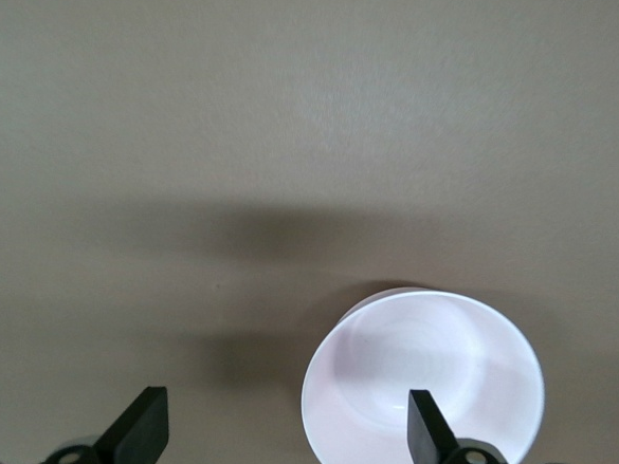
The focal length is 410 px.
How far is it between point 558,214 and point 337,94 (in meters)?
0.138

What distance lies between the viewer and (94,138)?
228 mm

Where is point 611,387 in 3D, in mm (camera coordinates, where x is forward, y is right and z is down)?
(239, 181, 93)

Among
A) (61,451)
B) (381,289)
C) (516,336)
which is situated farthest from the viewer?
(381,289)

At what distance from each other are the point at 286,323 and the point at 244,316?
0.97 inches

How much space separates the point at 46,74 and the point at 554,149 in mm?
277

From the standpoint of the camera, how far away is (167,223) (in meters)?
0.234

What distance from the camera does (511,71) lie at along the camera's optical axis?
213 mm

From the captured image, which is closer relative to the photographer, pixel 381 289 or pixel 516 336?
pixel 516 336

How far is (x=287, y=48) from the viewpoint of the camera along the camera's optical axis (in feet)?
0.710

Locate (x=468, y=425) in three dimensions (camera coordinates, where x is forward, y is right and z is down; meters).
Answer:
(0.238, 0.094, 0.115)

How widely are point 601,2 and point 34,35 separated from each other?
0.293 meters

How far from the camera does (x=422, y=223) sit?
228mm

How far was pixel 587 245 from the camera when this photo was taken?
0.740ft

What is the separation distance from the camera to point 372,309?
0.237 meters

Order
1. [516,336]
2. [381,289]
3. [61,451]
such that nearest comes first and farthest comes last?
[61,451] < [516,336] < [381,289]

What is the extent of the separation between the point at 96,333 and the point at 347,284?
0.507 ft

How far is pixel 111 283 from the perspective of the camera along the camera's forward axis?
0.242 m

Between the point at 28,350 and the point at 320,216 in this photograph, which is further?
the point at 28,350

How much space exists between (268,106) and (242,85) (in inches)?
0.68

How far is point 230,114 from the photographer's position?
0.732 ft

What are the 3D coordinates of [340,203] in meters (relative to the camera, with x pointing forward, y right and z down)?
(0.228, 0.017, -0.016)

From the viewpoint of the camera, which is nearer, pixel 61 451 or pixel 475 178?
pixel 61 451
